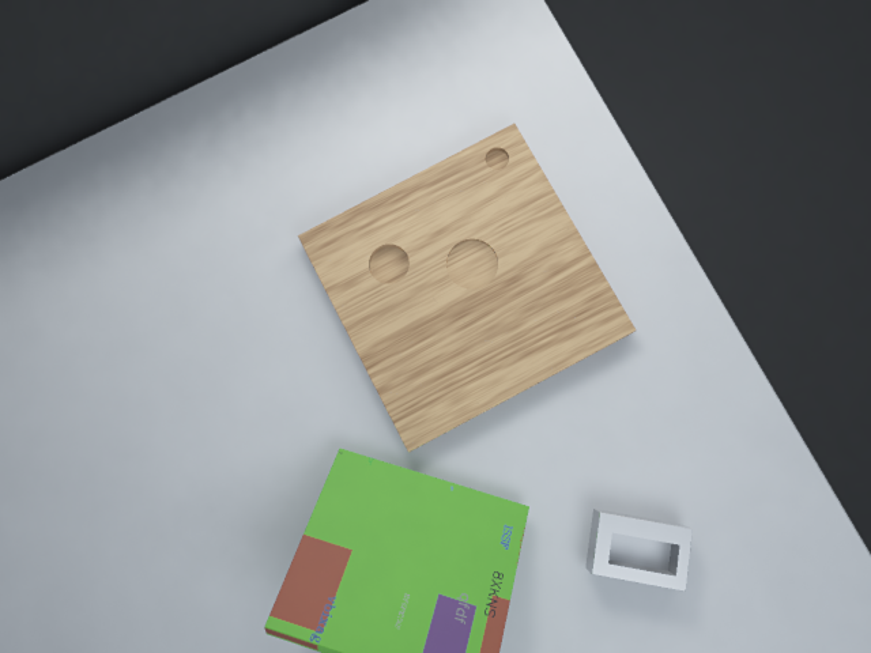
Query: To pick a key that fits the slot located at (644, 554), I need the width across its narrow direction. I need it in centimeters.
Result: 2.2
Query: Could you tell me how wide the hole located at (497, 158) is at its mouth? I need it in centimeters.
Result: 1.9
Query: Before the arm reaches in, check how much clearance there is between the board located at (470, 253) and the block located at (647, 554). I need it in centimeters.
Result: 10.2
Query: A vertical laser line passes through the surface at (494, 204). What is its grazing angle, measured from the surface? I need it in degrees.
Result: 90
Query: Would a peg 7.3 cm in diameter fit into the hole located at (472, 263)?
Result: No
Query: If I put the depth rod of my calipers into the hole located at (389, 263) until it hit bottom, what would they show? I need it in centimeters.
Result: 0.8
